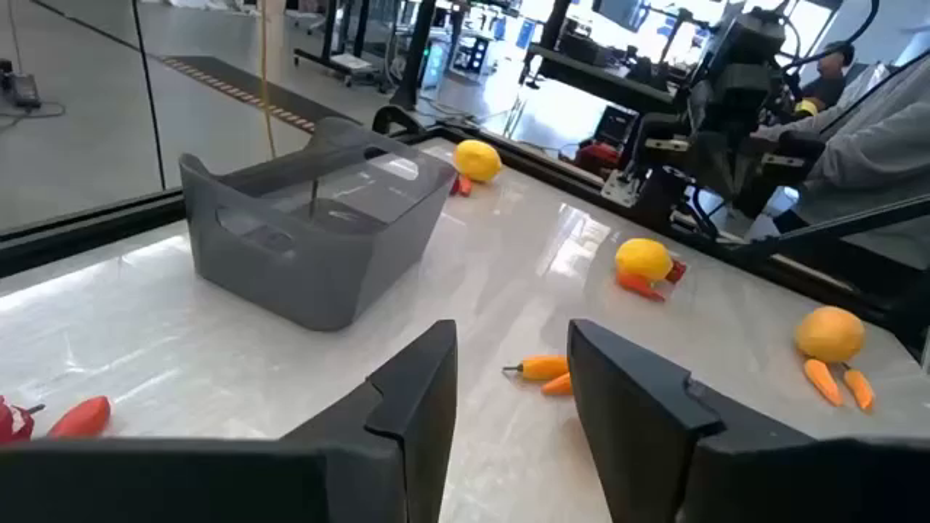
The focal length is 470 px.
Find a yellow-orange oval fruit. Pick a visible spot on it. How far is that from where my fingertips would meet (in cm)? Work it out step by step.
Where the fingertips would meet: at (512, 348), depth ~ 11.0 cm
Yellow-orange oval fruit: at (831, 329), depth ~ 47.8 cm
Ahead = object depth - fingertip depth = 47.8 - 11.0 = 36.8 cm
Right of the fingertips ~ 36.2 cm
Down from the fingertips ~ 4.5 cm
Distance = sqrt(ahead**2 + right**2 + down**2) = sqrt(36.8**2 + 36.2**2 + 4.5**2) = 51.8 cm
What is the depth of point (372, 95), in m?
4.264
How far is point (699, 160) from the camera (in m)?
0.510
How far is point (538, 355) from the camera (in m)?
0.368
